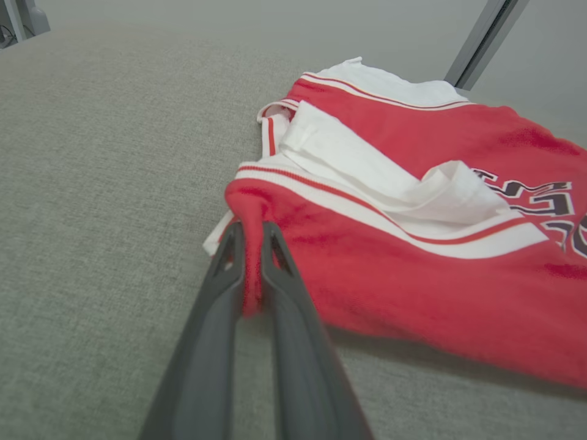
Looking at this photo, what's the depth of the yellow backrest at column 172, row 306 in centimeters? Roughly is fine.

I can't spot any yellow backrest.

